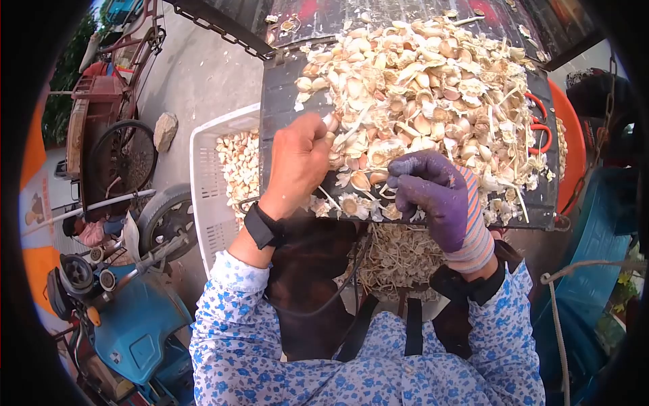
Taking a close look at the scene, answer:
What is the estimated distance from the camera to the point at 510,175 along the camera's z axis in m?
0.215

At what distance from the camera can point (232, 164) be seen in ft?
2.038

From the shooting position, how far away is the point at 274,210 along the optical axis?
0.219m

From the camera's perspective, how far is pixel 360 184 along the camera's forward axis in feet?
0.911

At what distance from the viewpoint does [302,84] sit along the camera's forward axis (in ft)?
0.913

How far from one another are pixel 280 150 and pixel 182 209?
2.660 ft

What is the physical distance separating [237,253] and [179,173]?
1130mm

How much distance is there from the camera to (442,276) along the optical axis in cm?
23.8

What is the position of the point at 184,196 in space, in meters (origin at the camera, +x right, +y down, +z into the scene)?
(-0.610, -0.041, 0.668)

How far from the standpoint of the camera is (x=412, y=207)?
8.55 inches

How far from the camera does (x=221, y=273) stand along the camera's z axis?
206 millimetres

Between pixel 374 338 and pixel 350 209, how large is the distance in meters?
0.243

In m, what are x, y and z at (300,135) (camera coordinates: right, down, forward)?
(-0.038, -0.076, 0.209)

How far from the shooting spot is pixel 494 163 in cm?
22.2

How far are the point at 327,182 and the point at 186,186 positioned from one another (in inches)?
26.59

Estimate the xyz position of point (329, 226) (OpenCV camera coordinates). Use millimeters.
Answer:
(-17, 47, 498)

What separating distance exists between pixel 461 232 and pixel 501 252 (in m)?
0.239

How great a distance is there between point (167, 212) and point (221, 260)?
69.9 centimetres
